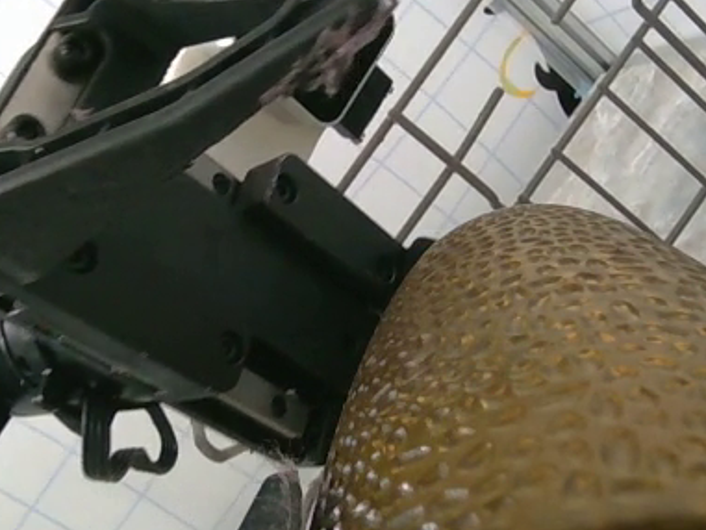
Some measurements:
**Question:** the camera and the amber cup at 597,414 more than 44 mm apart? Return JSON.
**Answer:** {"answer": true}

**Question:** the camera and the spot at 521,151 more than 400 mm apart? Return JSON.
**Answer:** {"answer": true}

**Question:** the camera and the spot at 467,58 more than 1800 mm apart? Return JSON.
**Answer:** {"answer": false}

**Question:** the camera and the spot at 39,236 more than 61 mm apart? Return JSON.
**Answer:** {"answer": true}

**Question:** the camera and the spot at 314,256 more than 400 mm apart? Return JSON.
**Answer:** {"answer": false}

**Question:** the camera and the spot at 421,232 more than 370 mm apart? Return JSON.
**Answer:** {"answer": true}

